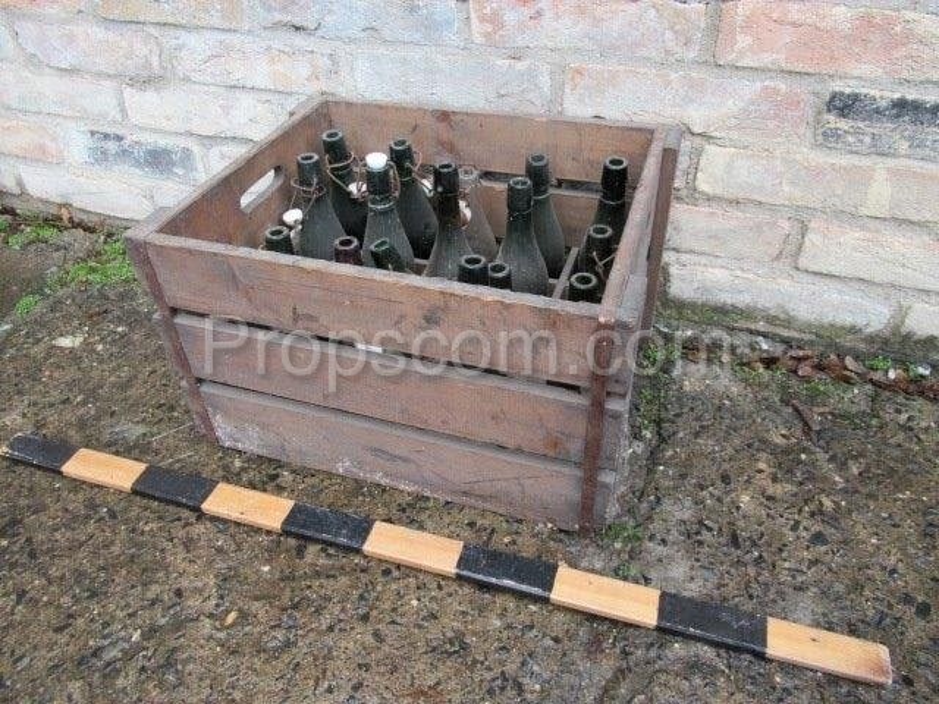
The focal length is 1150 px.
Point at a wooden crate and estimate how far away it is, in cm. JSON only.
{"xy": [426, 404], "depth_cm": 121.7}
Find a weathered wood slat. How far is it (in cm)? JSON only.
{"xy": [379, 308], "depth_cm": 115.0}
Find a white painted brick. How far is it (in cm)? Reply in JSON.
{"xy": [690, 101], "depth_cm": 139.9}
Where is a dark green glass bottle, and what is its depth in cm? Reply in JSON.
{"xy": [545, 214], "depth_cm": 136.2}
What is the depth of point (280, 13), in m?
1.509
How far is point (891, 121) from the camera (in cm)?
133.2
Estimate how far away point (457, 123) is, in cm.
138.4
